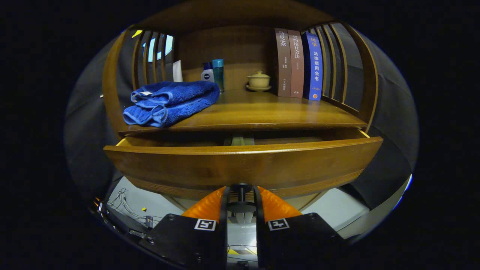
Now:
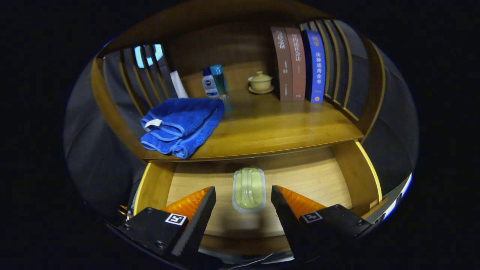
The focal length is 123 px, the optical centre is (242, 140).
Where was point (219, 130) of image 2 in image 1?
[210, 109]
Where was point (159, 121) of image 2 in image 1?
[149, 93]
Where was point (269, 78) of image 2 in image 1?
[268, 76]
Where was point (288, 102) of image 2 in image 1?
[286, 97]
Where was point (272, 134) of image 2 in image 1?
[271, 112]
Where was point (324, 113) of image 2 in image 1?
[323, 106]
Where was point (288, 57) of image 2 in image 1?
[288, 54]
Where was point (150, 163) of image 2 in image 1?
[126, 138]
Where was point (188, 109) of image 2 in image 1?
[182, 85]
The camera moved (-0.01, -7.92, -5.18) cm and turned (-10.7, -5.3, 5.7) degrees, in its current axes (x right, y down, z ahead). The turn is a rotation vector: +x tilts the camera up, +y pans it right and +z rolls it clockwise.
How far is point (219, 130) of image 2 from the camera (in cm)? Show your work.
Same point in image 1: (210, 109)
Lens distortion: too large to triangulate
Estimated depth ≈ 26.6 cm
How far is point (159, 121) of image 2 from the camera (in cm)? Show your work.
Same point in image 1: (149, 93)
Lens distortion: too large to triangulate
Estimated depth ≈ 23.0 cm
